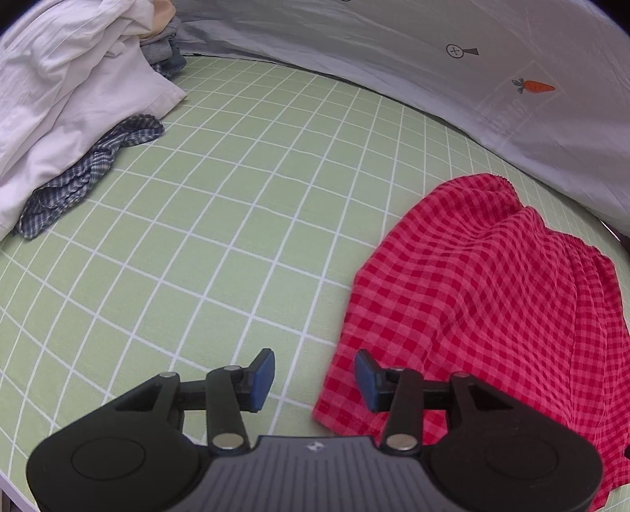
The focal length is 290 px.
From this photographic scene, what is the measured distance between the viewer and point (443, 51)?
0.32 metres

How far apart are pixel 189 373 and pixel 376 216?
21.1 centimetres

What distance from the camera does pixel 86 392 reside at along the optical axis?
15.2 centimetres

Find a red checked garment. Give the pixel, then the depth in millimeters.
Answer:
[484, 299], 218 millimeters

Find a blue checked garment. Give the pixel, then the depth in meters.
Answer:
(91,173), 0.218 meters

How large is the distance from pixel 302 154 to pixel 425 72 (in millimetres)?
292

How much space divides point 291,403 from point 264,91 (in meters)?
0.40

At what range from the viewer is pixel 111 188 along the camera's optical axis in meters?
0.23

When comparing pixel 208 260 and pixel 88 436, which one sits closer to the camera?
pixel 88 436

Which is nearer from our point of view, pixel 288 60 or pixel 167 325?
pixel 167 325

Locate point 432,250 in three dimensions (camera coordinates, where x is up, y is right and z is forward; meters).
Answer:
(0.029, 0.103, 0.242)

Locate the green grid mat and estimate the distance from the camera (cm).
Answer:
(244, 221), 24.1 cm

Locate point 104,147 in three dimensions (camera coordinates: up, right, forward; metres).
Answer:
(0.150, -0.231, 0.233)

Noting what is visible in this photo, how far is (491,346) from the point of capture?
0.686 feet

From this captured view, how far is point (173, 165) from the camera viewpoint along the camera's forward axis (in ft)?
0.85

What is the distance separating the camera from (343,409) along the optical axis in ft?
0.55

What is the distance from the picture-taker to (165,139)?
27.7 centimetres

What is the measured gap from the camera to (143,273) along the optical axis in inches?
7.98

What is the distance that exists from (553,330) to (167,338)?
0.37 m
